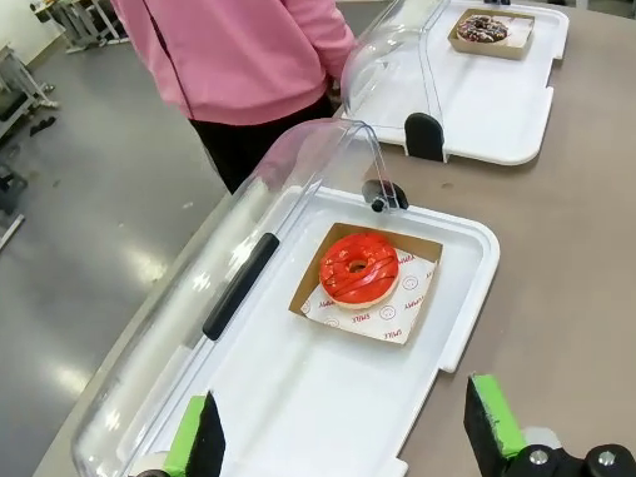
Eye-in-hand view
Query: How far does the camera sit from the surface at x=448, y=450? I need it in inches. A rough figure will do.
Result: ~16 in
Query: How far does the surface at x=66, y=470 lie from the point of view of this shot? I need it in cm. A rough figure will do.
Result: ~147 cm
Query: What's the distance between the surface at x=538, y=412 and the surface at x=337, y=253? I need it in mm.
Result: ~282 mm
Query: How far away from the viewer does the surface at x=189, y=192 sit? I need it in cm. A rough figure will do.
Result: ~224 cm
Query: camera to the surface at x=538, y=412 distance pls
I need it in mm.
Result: ~388 mm
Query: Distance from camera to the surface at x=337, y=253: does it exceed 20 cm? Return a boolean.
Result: True
